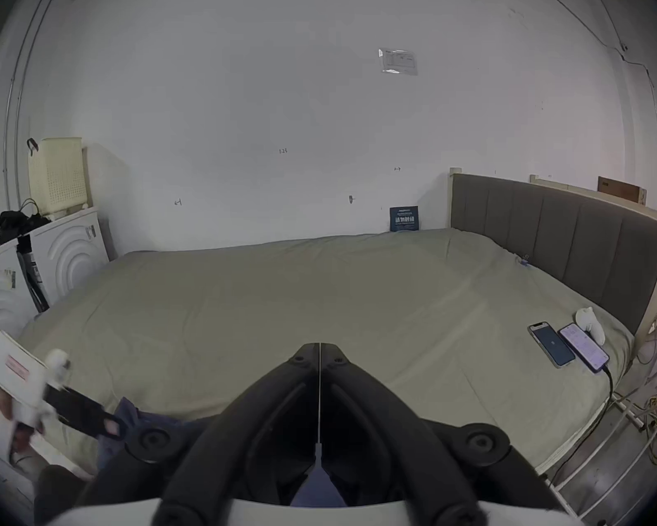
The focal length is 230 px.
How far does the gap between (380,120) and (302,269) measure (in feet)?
2.889

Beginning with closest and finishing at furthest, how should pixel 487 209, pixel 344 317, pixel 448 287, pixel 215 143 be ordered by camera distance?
pixel 344 317, pixel 448 287, pixel 487 209, pixel 215 143

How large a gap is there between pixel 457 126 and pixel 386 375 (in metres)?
1.385

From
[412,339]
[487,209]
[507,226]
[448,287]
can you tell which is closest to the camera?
[412,339]

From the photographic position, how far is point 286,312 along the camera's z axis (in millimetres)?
596

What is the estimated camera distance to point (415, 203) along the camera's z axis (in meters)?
1.255

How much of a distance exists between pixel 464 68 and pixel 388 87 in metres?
0.583

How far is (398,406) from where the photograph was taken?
0.208 feet

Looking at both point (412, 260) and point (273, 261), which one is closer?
point (412, 260)

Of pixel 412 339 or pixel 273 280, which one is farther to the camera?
pixel 273 280

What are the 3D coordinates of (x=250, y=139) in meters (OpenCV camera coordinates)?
(-0.402, -0.629, 1.046)

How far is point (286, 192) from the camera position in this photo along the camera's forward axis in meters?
1.173

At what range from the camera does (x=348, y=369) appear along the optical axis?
3.40 inches

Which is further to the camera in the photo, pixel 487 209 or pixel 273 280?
pixel 487 209

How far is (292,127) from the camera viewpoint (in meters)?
1.047

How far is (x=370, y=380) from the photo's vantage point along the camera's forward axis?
0.079 metres

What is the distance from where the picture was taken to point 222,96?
3.069 ft

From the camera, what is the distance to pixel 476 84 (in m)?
0.988

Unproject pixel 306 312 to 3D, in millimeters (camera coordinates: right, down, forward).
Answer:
(-56, 126, 595)

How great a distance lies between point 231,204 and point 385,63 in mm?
1158

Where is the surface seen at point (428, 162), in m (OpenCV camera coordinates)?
(0.569, -0.556, 1.170)

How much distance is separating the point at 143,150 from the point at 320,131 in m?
1.047

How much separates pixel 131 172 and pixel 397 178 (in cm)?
159.1
